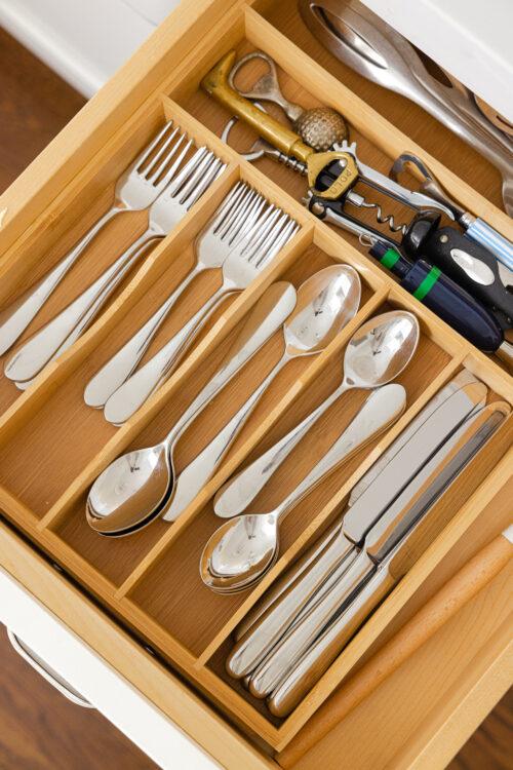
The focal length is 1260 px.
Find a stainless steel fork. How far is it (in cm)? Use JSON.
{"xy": [205, 260], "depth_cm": 80.4}
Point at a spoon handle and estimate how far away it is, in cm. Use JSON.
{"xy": [214, 451], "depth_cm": 78.7}
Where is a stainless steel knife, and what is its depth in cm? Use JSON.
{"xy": [385, 559], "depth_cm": 77.2}
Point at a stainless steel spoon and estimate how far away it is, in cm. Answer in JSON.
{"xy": [301, 341], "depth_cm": 80.2}
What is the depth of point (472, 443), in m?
0.78
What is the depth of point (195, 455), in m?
0.79
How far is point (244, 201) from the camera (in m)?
0.80
